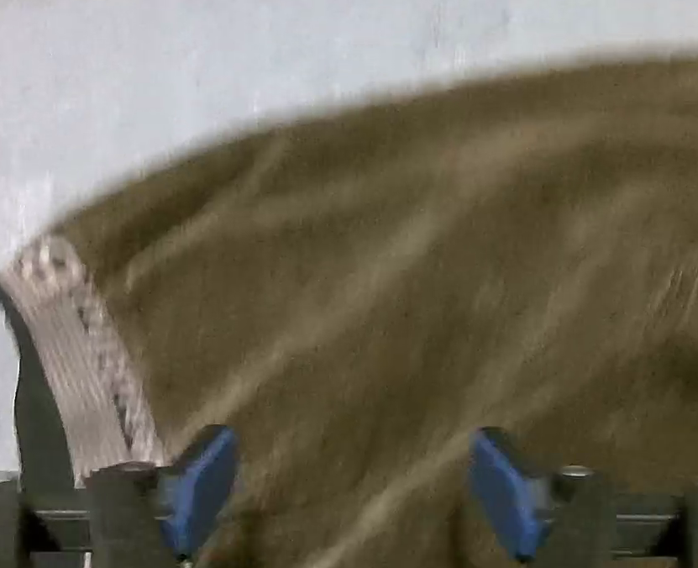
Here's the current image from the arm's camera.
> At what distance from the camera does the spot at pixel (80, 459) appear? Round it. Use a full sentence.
From the lens, the spot at pixel (80, 459) is about 22 cm away.
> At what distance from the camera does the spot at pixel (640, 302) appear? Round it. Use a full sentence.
From the lens, the spot at pixel (640, 302) is about 27 cm away.
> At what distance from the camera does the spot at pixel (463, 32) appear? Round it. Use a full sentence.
From the lens, the spot at pixel (463, 32) is about 48 cm away.
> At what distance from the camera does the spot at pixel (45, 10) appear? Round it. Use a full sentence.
From the lens, the spot at pixel (45, 10) is about 51 cm away.
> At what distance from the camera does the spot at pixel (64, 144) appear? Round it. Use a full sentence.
From the lens, the spot at pixel (64, 144) is about 38 cm away.
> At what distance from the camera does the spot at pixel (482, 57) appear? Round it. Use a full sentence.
From the lens, the spot at pixel (482, 57) is about 46 cm away.
